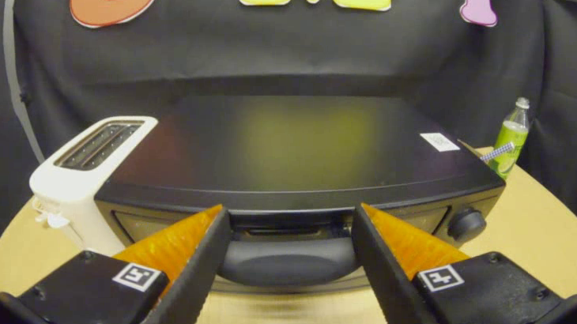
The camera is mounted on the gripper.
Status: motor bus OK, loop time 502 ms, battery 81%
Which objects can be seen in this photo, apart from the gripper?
A white toaster, a black oven-like appliance, a green bottle
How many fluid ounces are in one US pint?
16 fluid ounces
In this picture, how far from the camera is the round knob at (466, 224)? Answer in a sentence.
The round knob at (466, 224) appears at a camera distance of 16.7 centimeters.
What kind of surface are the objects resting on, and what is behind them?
They rest on a light wood-coloured table with a dark cloth or curtain behind it.
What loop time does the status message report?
502 ms
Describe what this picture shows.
A gripper with orange and black fingers is in front of a dark boxy appliance on a table, with a white toaster on one side and a green bottle on the other.
